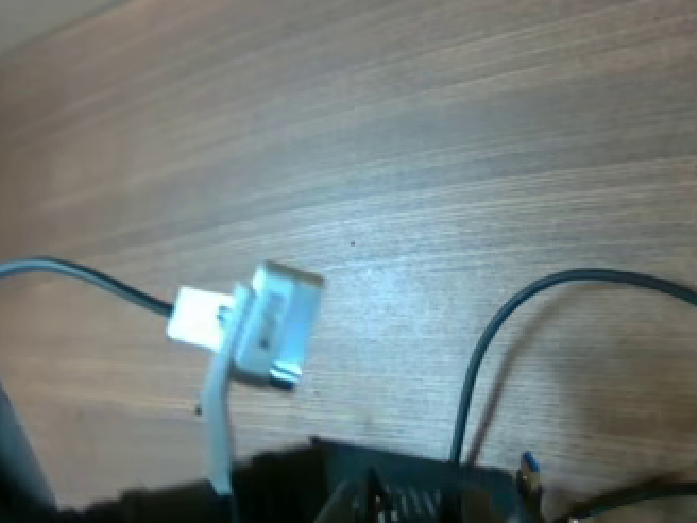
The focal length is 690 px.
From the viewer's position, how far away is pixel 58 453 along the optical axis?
604 millimetres

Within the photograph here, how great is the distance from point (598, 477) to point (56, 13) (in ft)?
2.249

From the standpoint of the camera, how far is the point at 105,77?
68.2cm

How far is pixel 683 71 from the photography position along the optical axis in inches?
13.19

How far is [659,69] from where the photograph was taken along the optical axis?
34.3cm

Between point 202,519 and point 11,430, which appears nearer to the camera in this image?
point 11,430

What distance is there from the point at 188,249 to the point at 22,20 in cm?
38.5

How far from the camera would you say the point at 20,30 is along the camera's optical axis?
2.548 feet

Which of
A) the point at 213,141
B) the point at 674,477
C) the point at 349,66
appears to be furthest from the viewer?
the point at 213,141

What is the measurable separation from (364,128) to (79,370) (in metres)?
0.335

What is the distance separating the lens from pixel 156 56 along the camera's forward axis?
63.5 centimetres

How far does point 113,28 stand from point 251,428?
1.426 ft

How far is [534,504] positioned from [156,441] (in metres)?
0.307

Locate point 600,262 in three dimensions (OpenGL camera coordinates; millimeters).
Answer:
(130, -1, -343)

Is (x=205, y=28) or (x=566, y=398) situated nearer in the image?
(x=566, y=398)

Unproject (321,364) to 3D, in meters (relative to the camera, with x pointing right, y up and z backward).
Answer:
(-0.016, -0.066, -0.445)

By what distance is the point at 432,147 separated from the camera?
0.425 meters

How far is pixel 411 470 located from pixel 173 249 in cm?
36.8

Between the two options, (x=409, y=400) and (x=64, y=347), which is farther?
(x=64, y=347)

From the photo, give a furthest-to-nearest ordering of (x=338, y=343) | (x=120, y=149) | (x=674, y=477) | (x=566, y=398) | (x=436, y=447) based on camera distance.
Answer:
(x=120, y=149), (x=338, y=343), (x=436, y=447), (x=566, y=398), (x=674, y=477)

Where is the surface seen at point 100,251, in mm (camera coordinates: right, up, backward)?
(-215, 8, -628)

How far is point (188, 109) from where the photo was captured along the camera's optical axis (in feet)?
1.935

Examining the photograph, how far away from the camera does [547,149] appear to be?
1.228ft
